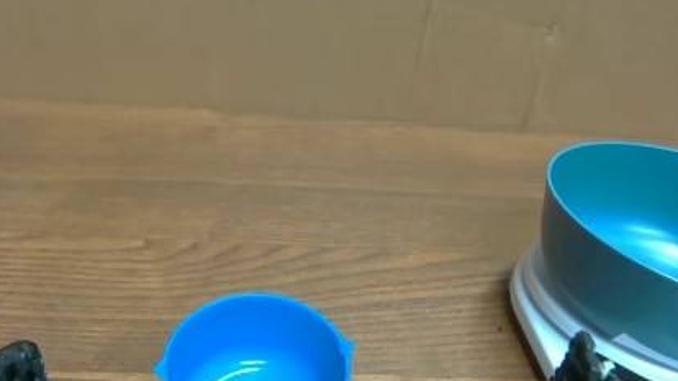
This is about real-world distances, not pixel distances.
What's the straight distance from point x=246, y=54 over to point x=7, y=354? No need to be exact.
53 centimetres

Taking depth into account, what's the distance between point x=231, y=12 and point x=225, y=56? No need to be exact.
5 centimetres

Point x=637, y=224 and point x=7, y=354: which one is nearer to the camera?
Point x=7, y=354

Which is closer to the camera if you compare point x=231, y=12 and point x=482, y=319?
Point x=482, y=319

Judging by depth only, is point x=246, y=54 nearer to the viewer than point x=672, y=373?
No

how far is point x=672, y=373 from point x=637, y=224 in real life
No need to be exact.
13 centimetres

